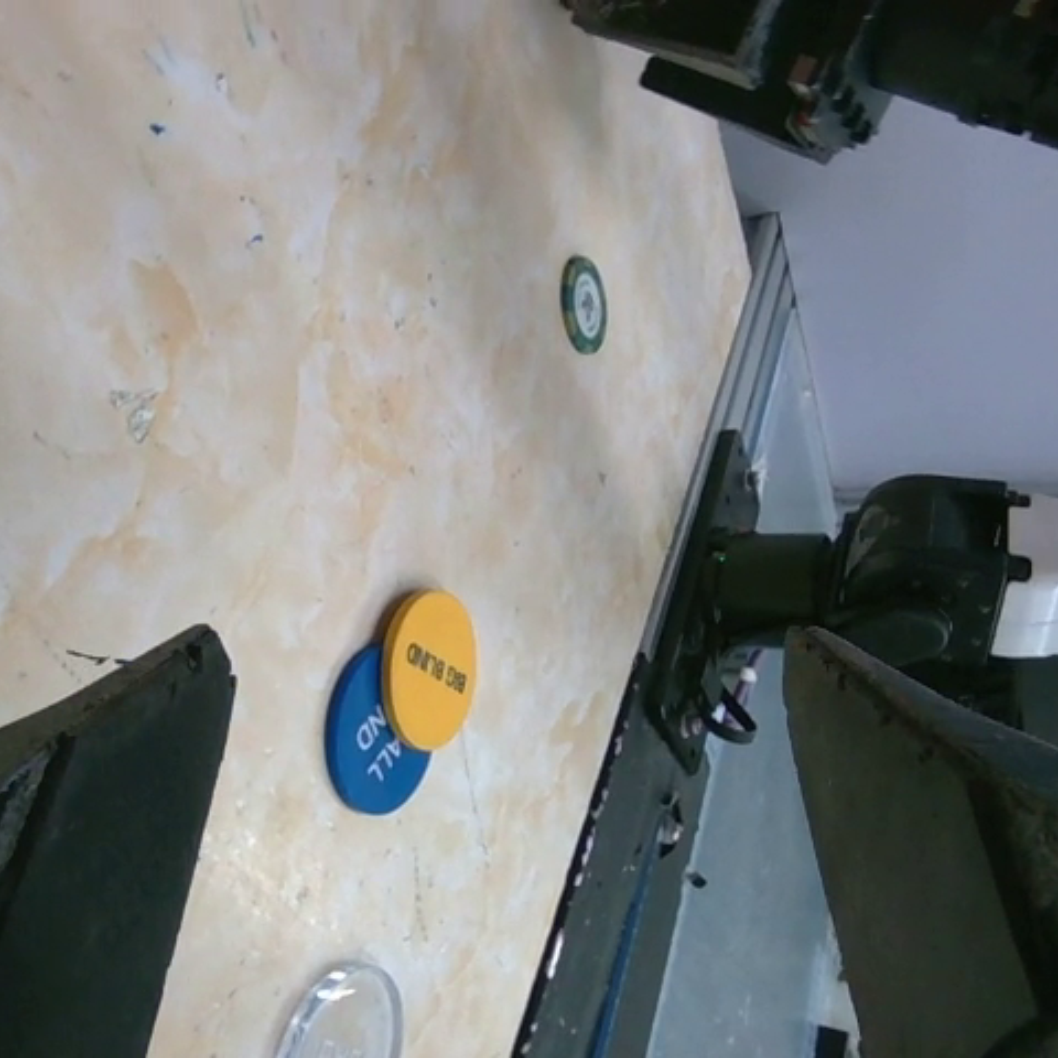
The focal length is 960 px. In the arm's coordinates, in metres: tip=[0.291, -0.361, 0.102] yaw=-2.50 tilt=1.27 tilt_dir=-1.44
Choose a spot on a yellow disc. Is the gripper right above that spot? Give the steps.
Yellow disc: at (430, 668)
Going straight down, the gripper lands at: (131, 647)
Gap right in the picture: about 0.102 m
Gap up in the picture: about -0.007 m
Picture right, in the arm's axes = (cos(yaw), sin(yaw)) = (cos(-2.50), sin(-2.50)) = (-0.801, -0.598)
Picture up, in the arm's axes = (-sin(yaw), cos(yaw)) = (0.598, -0.801)
Move = gap right * picture right + gap up * picture up = 0.102 * (-0.801, -0.598) + (-0.007) * (0.598, -0.801) = (-0.086, -0.055) m
New position = tip + move = (0.291, -0.361) + (-0.086, -0.055) = (0.205, -0.416) m
Distance to move = sqrt((-0.086)^2 + (-0.055)^2) = 0.102 m
Lined up (within 0.02 m)? 0.102 >= 0.02, so no
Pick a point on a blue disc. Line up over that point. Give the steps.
Blue disc: at (360, 737)
Going straight down, the gripper lands at: (131, 647)
Gap right in the picture: about 0.075 m
Gap up in the picture: about -0.025 m
Picture right, in the arm's axes = (cos(yaw), sin(yaw)) = (cos(-2.50), sin(-2.50)) = (-0.801, -0.598)
Picture up, in the arm's axes = (-sin(yaw), cos(yaw)) = (0.598, -0.801)
Move = gap right * picture right + gap up * picture up = 0.075 * (-0.801, -0.598) + (-0.025) * (0.598, -0.801) = (-0.075, -0.025) m
New position = tip + move = (0.291, -0.361) + (-0.075, -0.025) = (0.216, -0.386) m
Distance to move = sqrt((-0.075)^2 + (-0.025)^2) = 0.079 m
Lined up to begin with (within 0.02 m)? 0.079 >= 0.02, so no
